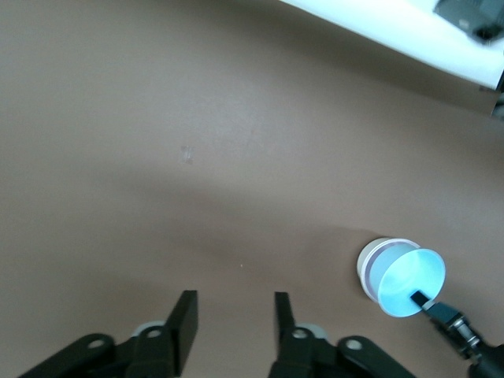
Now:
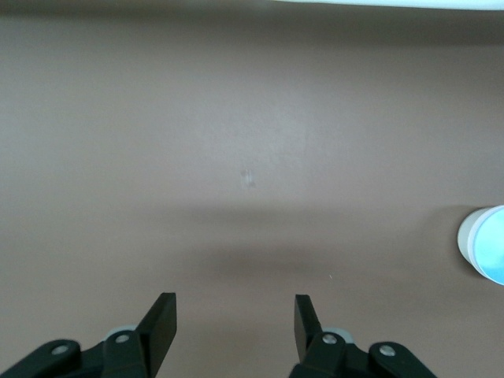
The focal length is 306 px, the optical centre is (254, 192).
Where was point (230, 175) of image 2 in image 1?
[169, 146]
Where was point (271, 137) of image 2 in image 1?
[219, 121]
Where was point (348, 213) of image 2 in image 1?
[271, 212]
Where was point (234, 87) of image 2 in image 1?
[196, 62]
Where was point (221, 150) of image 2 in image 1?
[167, 119]
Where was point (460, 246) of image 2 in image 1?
[357, 267]
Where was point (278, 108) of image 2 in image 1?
[233, 96]
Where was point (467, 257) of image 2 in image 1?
[360, 278]
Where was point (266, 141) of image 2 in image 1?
[213, 124]
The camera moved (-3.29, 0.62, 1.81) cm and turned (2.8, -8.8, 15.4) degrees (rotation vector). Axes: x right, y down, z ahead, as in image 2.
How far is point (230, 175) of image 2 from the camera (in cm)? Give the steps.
Match in image 1: (169, 146)
Lens distortion: small
With the camera's turn undone = (169, 146) rotated by (-2.8, 8.8, -15.4) degrees = (211, 179)
Shift in x = 211 - 230 = -19 px
Pixels from centre = 211 - 254 = -43 px
Depth = (focal length · move right - pixels from centre · move ahead) / shift = (306 · (-3.29) - (-43) · 1.81) / (-19) = (-1006.74 - (-77.83)) / (-19) = -928.91 / (-19) = 48.9 cm
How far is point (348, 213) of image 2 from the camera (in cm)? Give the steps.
Match in image 1: (271, 212)
Lens distortion: small
With the camera's turn undone = (271, 212) rotated by (-2.8, 8.8, -15.4) degrees = (325, 216)
Shift in x = 325 - 348 = -23 px
Pixels from centre = 325 - 254 = 71 px
Depth = (focal length · move right - pixels from centre · move ahead) / shift = (306 · (-3.29) - 71 · 1.81) / (-23) = (-1006.74 - 128.51) / (-23) = -1135.25 / (-23) = 49.4 cm
